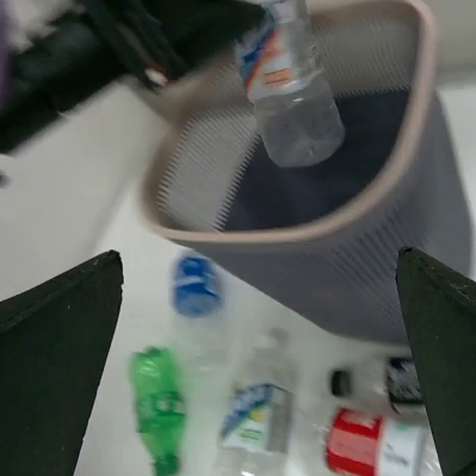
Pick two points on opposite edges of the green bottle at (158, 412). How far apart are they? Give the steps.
True size ≈ 5.9 cm
Endpoints: (137, 415), (184, 409)
Size in pixels = √((184 - 137)² + (415 - 409)²) = 47 px
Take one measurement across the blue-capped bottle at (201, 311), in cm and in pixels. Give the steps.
True size ≈ 6.6 cm
Endpoints: (176, 312), (222, 311)
Size in pixels = √((222 - 176)² + (312 - 311)²) = 46 px
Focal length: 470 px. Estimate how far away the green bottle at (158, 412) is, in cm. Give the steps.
Distance from the camera = focal length × true size / size in pixels = 470 × 5.9 / 47 = 59.0 cm
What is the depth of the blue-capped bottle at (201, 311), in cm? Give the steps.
Distance from the camera = focal length × true size / size in pixels = 470 × 6.6 / 46 = 67.4 cm
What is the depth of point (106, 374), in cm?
72.7
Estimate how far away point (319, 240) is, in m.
0.296
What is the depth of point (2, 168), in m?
0.816
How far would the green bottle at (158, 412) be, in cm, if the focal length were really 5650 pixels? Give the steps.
Distance from the camera = focal length × true size / size in pixels = 5650 × 5.9 / 47 = 709.3 cm
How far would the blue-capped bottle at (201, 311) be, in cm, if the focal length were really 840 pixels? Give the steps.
Distance from the camera = focal length × true size / size in pixels = 840 × 6.6 / 46 = 120.5 cm
